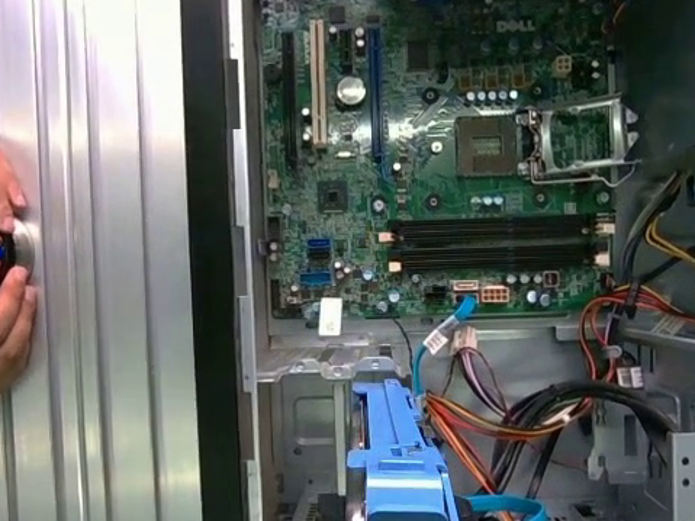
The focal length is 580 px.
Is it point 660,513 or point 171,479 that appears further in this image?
point 171,479

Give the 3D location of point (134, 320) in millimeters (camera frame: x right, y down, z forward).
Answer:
(-164, 46, 441)

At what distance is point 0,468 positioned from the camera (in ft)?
1.446

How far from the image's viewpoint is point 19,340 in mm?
424

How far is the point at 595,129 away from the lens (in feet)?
1.338

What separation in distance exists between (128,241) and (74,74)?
0.135 m

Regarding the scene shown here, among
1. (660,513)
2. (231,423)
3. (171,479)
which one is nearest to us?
(231,423)

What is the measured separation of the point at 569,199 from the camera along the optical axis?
0.408 meters

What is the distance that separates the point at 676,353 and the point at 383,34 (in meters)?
0.287

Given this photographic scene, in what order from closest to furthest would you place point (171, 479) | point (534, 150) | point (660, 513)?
point (660, 513) → point (534, 150) → point (171, 479)

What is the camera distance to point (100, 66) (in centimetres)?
45.1

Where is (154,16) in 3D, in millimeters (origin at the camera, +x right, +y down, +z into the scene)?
(-147, -185, 449)

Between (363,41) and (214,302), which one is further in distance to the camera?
(363,41)

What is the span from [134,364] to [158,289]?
0.062 metres

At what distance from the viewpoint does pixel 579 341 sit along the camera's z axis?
0.414m

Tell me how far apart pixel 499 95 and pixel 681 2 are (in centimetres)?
11.8

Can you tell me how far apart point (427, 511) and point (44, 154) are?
1.447 ft

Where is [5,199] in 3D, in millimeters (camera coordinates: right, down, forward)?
(-255, -45, 431)

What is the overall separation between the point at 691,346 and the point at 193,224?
10.15 inches

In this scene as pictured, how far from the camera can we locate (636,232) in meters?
0.392

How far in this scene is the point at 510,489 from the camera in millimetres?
412

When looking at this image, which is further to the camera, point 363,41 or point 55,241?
point 55,241

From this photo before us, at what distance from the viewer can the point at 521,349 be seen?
0.416 metres
